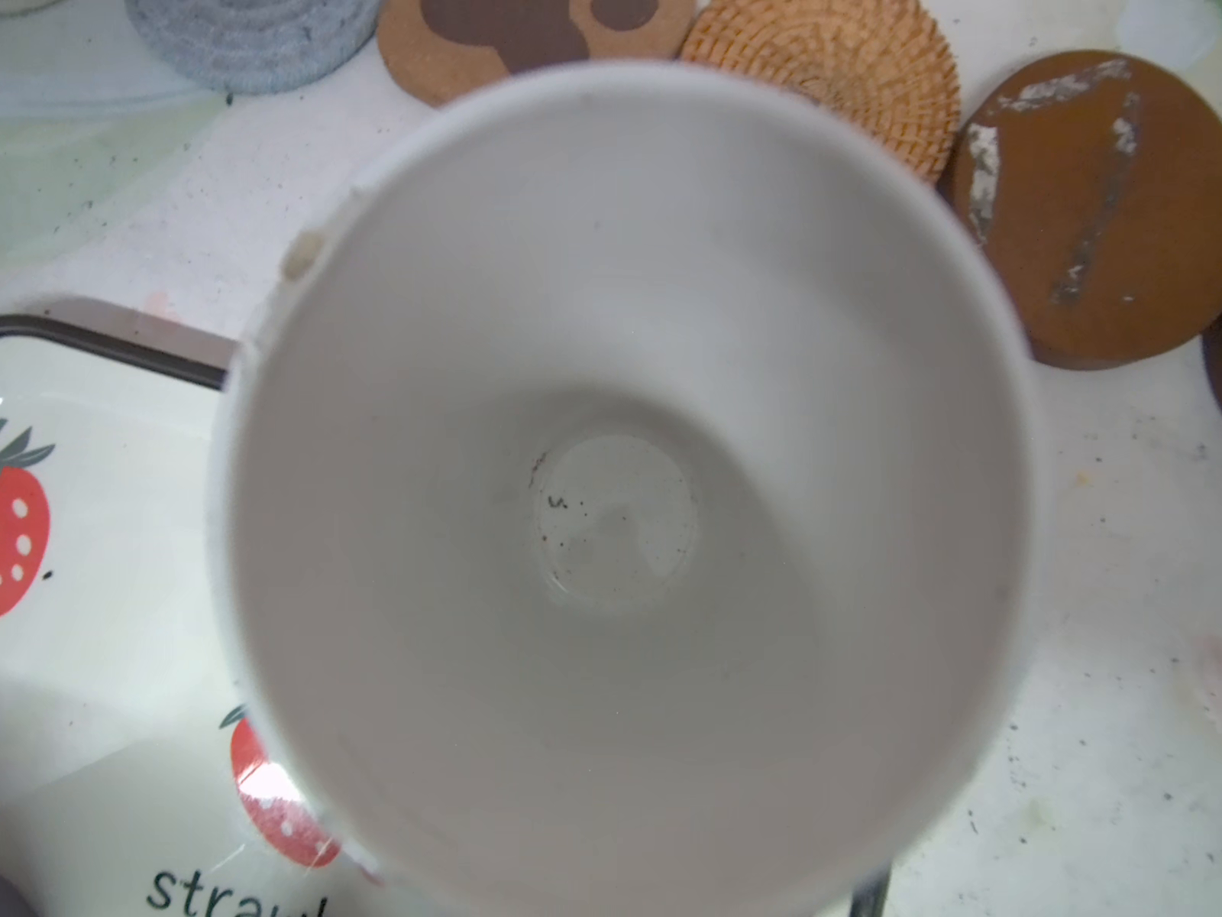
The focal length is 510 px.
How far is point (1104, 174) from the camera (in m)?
0.186
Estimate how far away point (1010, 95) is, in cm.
18.8
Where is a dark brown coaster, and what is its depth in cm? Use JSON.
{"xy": [1093, 179], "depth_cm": 18.6}
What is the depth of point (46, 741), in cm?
17.6
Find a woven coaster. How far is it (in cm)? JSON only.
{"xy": [243, 46], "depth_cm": 19.2}
